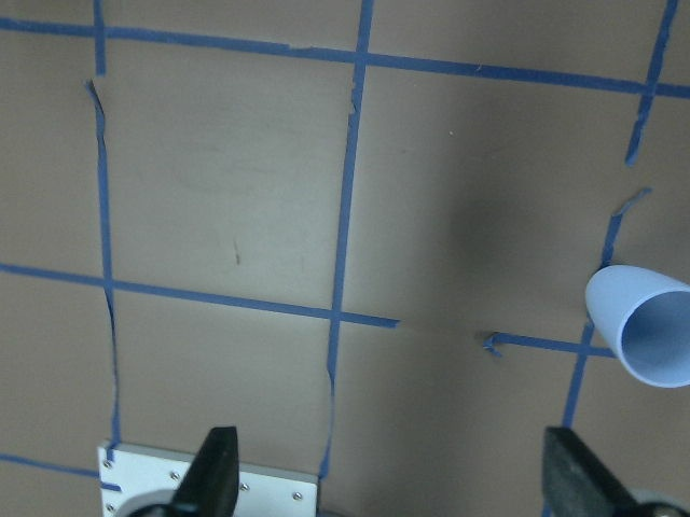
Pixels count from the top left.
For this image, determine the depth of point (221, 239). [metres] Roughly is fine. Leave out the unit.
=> 0.49
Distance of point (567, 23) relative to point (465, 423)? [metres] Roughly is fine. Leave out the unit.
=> 0.38
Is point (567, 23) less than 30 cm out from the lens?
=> no
